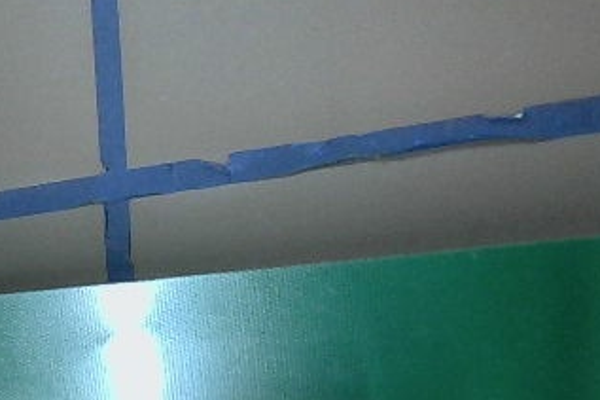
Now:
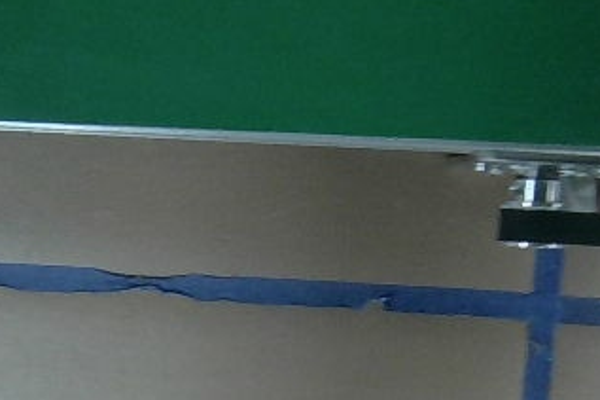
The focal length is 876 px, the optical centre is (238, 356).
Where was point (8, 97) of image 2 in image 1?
out of view
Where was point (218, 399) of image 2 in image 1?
out of view
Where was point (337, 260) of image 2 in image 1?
out of view
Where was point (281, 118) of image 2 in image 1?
out of view
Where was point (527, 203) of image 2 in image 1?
out of view
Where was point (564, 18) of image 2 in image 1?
out of view
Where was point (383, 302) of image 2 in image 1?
out of view
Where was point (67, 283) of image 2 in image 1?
out of view
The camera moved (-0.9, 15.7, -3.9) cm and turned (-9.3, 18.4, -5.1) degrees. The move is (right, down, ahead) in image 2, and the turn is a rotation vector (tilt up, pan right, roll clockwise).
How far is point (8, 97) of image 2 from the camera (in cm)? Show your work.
In image 1: out of view, so can't triangulate
Depth by eye: about 25.1 cm
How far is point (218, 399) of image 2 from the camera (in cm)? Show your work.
In image 1: out of view, so can't triangulate
Depth by eye: about 33.6 cm
